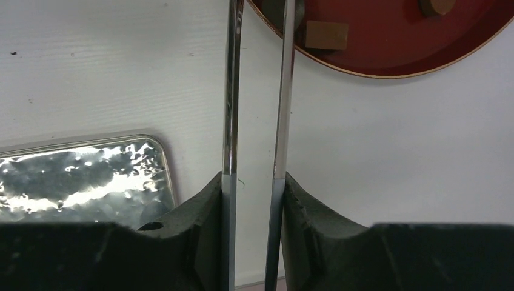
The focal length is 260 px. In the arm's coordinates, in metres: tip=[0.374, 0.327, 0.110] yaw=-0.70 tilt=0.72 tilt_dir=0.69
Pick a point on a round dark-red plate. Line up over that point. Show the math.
Round dark-red plate: at (403, 43)
Going straight down, the gripper lands at: (238, 145)
Error right in the image: about 0.155 m
Error up in the image: about 0.092 m
Image right, in the arm's axes = (cos(yaw), sin(yaw)) = (cos(-0.70), sin(-0.70)) = (0.765, -0.644)
Image up, in the arm's axes = (-sin(yaw), cos(yaw)) = (0.644, 0.765)
Move = error right * image right + error up * image up = 0.155 * (0.765, -0.644) + 0.092 * (0.644, 0.765) = (0.178, -0.029) m
Goal = tip + move = (0.374, 0.327) + (0.178, -0.029) = (0.552, 0.298) m
Distance to move = sqrt(0.178^2 + (-0.029)^2) = 0.180 m
Lined up before moving (within 0.02 m)? 0.180 >= 0.02, so no
